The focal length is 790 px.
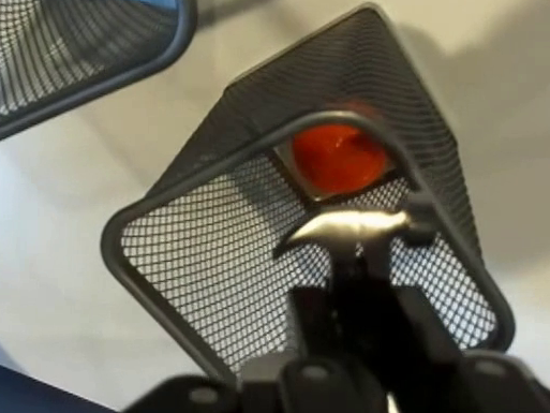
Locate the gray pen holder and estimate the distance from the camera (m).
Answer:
[209,278], 0.267 m

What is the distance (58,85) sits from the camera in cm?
20.7

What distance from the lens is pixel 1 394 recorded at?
1.341ft

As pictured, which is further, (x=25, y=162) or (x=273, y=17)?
(x=25, y=162)

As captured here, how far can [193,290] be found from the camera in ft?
0.86

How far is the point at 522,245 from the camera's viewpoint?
0.35 m

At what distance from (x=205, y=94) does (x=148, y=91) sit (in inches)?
0.98

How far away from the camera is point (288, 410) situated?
0.12 metres

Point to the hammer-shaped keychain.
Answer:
(348, 227)

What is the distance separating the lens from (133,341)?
0.42 meters

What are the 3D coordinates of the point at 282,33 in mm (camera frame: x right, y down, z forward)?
(2, -67, 313)

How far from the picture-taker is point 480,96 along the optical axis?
0.32 metres

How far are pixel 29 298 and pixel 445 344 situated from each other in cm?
32.0

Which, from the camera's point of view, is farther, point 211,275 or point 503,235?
point 503,235

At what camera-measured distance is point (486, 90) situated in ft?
1.03

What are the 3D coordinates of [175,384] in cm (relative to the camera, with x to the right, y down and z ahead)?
(-1.6, 2.8, 12.1)

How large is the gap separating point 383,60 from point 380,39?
0.066 feet

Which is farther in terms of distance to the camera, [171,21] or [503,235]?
[503,235]
